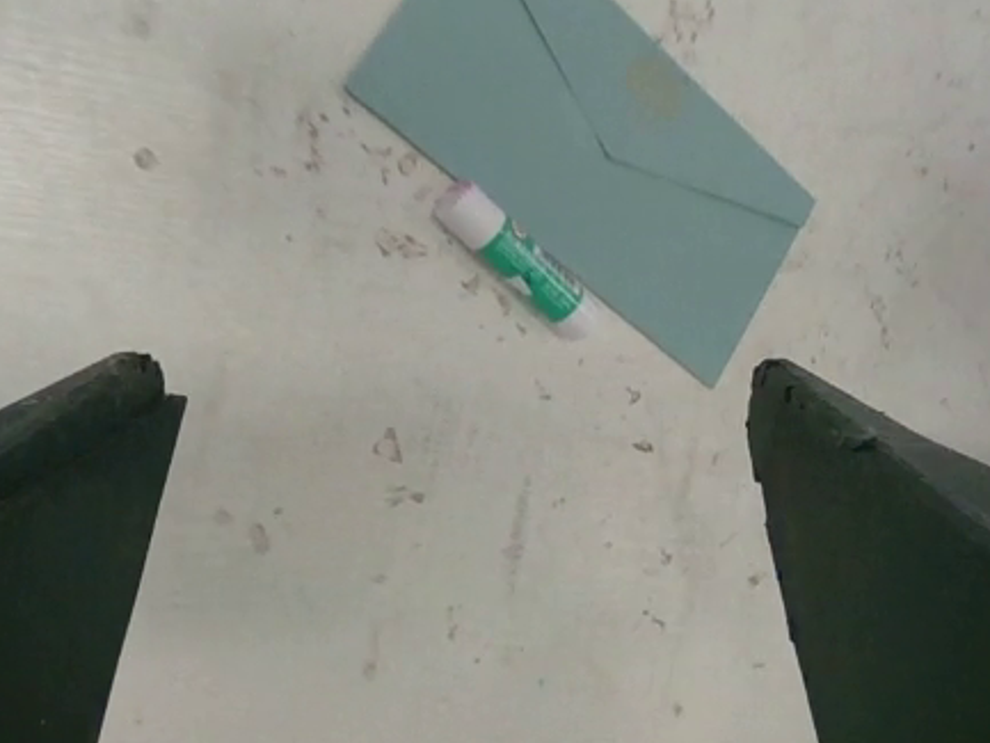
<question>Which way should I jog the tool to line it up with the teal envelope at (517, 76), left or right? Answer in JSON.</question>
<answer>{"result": "right"}</answer>
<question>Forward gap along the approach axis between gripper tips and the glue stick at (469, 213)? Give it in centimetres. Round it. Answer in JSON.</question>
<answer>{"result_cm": 18}</answer>
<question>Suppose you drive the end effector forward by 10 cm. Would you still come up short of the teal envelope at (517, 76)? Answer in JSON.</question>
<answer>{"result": true}</answer>
